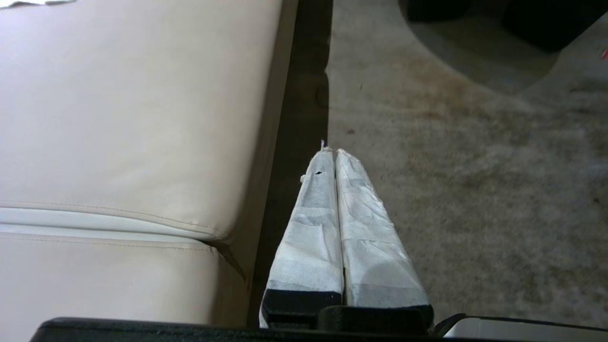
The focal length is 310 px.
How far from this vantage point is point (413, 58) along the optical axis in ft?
3.57

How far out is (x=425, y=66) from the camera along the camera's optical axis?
106.7 cm

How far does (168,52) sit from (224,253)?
0.30 meters

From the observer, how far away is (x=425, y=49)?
1113 millimetres

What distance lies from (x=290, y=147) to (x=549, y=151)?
2.488 ft

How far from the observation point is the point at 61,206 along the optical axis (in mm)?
328

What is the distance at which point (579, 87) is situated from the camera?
102.8 cm

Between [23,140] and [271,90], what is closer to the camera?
[23,140]

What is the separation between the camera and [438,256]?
2.427 feet

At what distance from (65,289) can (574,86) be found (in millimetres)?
1416

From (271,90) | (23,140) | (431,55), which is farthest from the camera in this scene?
(431,55)

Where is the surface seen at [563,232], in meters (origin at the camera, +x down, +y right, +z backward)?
(0.141, 0.656, -0.774)

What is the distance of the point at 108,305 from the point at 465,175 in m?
0.86

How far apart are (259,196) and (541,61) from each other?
3.907ft

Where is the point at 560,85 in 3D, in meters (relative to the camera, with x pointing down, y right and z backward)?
(-0.306, 0.866, -1.032)

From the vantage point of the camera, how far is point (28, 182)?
34.1 cm

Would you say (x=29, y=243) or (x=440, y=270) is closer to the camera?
(x=29, y=243)

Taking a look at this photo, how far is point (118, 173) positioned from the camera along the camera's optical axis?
0.35m

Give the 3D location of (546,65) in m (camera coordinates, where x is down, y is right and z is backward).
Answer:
(-0.391, 0.858, -1.079)

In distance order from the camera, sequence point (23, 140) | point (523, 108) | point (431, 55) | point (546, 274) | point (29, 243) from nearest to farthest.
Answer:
point (29, 243), point (23, 140), point (546, 274), point (523, 108), point (431, 55)

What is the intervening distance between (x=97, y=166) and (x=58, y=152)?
5.5 cm

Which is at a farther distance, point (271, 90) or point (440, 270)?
point (440, 270)

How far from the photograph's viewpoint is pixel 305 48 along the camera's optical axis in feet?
3.62
